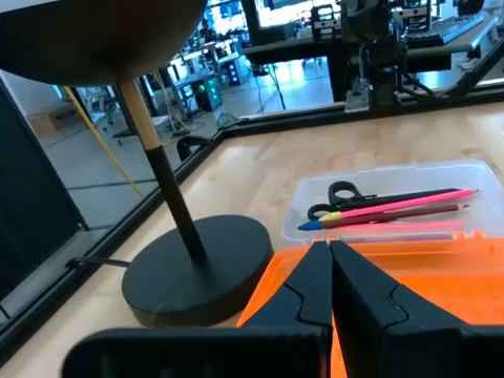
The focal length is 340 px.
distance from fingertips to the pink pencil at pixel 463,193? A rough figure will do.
30 cm
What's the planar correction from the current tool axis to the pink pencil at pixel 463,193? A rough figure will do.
right by 17 cm, then down by 7 cm
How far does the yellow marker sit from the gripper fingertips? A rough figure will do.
25 cm
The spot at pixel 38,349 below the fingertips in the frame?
yes
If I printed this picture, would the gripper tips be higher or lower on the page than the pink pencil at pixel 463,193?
lower
